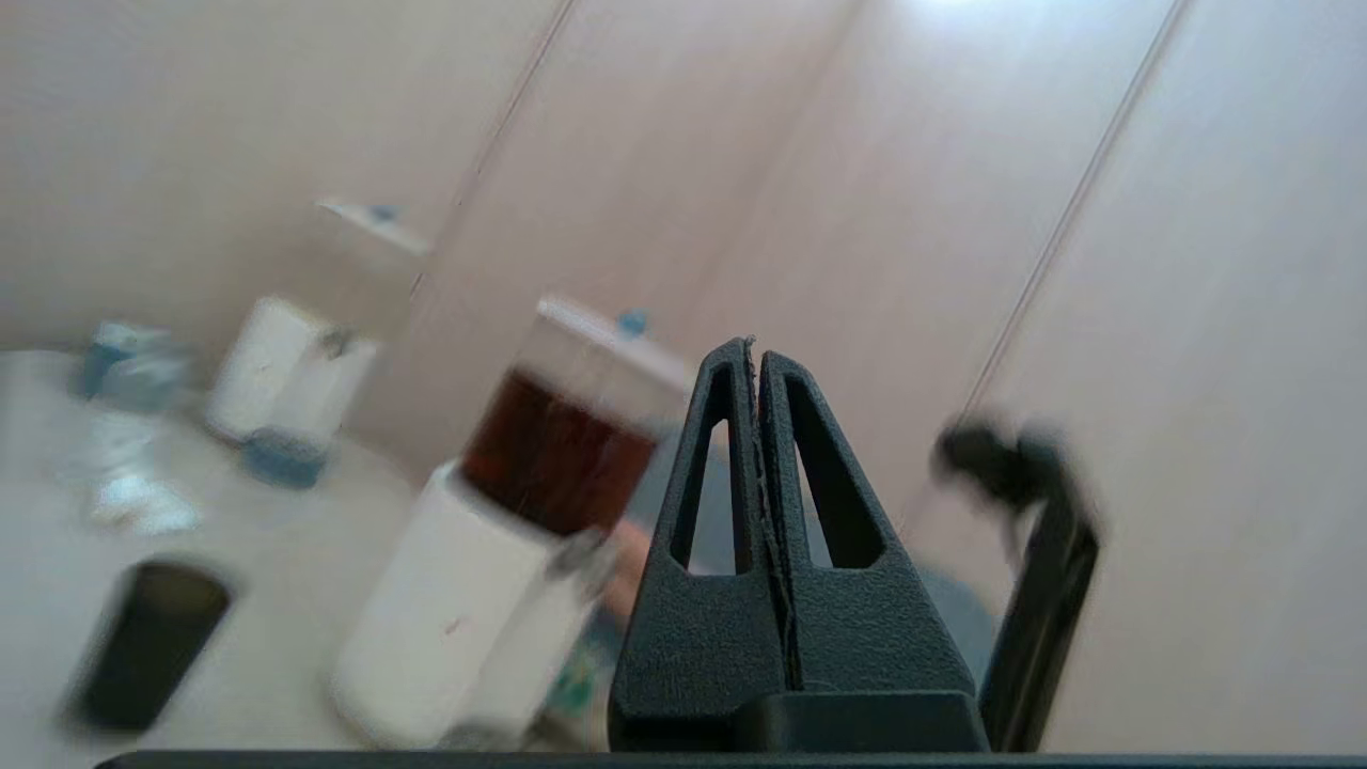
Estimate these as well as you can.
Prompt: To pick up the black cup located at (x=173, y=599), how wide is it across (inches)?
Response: Approximately 2.5 in.

